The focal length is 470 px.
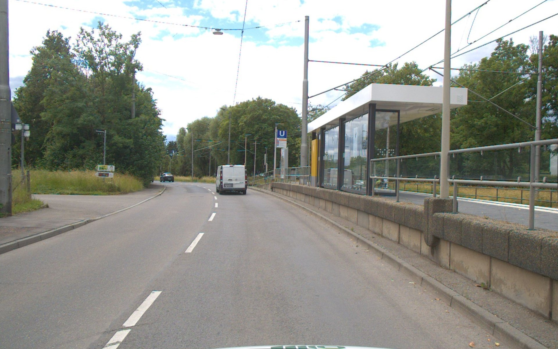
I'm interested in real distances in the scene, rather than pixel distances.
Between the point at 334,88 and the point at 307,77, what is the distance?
154 centimetres

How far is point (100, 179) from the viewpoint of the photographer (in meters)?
28.9

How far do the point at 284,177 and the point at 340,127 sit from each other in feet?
46.1

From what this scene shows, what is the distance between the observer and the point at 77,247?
9.98 m

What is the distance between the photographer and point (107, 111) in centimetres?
3771

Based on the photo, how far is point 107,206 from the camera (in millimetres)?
19794

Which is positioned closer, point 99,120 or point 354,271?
point 354,271

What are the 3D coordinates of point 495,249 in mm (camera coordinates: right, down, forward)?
(2457, 864, 5447)

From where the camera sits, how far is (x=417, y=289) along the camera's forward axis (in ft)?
20.9

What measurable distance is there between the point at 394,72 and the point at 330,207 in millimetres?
37636

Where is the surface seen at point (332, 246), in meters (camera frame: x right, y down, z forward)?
(1.04, 1.50, 9.86)

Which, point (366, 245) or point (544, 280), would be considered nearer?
point (544, 280)

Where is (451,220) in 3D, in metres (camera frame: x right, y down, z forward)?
(2.39, 0.66, 6.67)

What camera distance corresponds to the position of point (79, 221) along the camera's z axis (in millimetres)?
13549

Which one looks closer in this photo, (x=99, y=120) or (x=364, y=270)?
(x=364, y=270)

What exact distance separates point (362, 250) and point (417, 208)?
1697 mm

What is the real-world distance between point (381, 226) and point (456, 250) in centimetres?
388

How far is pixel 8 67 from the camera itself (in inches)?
544

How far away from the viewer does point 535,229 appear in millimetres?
5047

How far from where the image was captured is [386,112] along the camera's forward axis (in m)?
12.3

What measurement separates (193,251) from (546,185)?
645 cm

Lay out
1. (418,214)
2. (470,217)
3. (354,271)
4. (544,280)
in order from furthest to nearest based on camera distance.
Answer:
(418,214) > (354,271) > (470,217) > (544,280)

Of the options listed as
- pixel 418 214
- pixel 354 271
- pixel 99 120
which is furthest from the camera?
pixel 99 120
